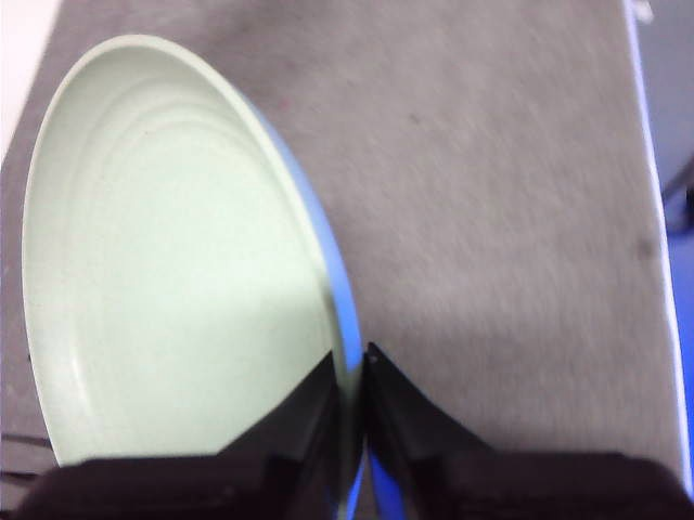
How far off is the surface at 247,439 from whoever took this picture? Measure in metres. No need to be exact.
0.08 m
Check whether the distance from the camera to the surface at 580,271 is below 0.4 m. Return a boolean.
true
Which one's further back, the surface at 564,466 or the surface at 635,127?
the surface at 635,127
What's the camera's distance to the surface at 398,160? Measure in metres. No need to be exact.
0.33 m
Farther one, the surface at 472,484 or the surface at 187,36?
the surface at 187,36
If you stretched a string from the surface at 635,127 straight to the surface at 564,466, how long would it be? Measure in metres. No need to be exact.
0.25 m
